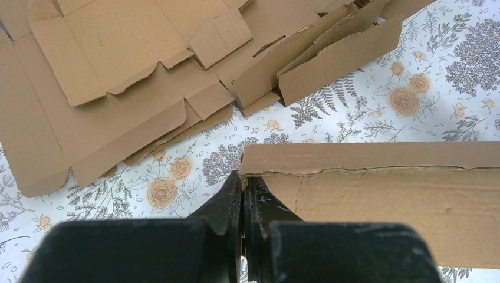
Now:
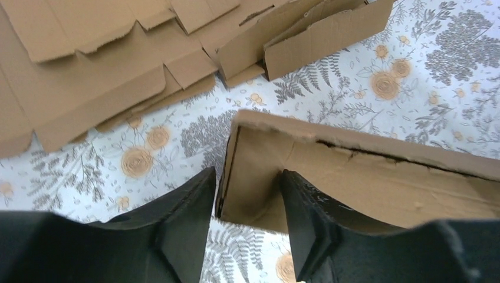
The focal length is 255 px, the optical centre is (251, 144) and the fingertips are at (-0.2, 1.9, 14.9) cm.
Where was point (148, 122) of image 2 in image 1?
[172, 154]
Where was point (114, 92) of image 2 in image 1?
[140, 128]
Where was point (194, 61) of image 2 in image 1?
[212, 93]
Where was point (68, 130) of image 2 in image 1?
[100, 165]
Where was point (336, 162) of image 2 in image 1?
[352, 178]
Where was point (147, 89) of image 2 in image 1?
[170, 123]
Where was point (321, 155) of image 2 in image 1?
[334, 175]
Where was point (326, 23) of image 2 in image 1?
[336, 47]
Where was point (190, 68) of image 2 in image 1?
[208, 100]
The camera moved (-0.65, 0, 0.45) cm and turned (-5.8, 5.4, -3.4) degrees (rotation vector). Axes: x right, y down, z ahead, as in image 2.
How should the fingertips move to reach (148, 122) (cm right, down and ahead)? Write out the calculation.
In image 1: (172, 154)
Lens distortion: small
With the camera's turn undone = (172, 154) rotated by (5.8, -5.4, 3.4) degrees = (145, 122)
Disparity in x = 145 - 148 = -3 px, too small to triangulate
Estimated depth ≈ 33.6 cm
Right of the camera = (x - centre x) × depth / focal length = (148 - 251) × 33.6 / 255 = -13.6 cm
Down from the camera = (y - centre y) × depth / focal length = (122 - 144) × 33.6 / 255 = -2.9 cm
From the fingertips = (right, down, depth) - fingertips = (-13.6, -2.9, 33.6) - (-0.2, 1.9, 14.9) = (-13.4, -4.8, 18.7) cm
Is that point where the fingertips would close? no
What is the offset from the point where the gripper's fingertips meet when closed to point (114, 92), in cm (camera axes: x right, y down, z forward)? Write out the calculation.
In image 1: (140, 128)
Lens distortion: small
With the camera's turn undone = (140, 128) rotated by (5.8, -5.4, 3.4) degrees = (110, 93)
Disparity in x = 110 - 114 = -4 px, too small to triangulate
Estimated depth ≈ 32.7 cm
Right of the camera = (x - centre x) × depth / focal length = (114 - 251) × 32.7 / 255 = -17.6 cm
Down from the camera = (y - centre y) × depth / focal length = (92 - 144) × 32.7 / 255 = -6.7 cm
From the fingertips = (right, down, depth) - fingertips = (-17.6, -6.7, 32.7) - (-0.2, 1.9, 14.9) = (-17.4, -8.6, 17.8) cm
Is that point where the fingertips would close? no
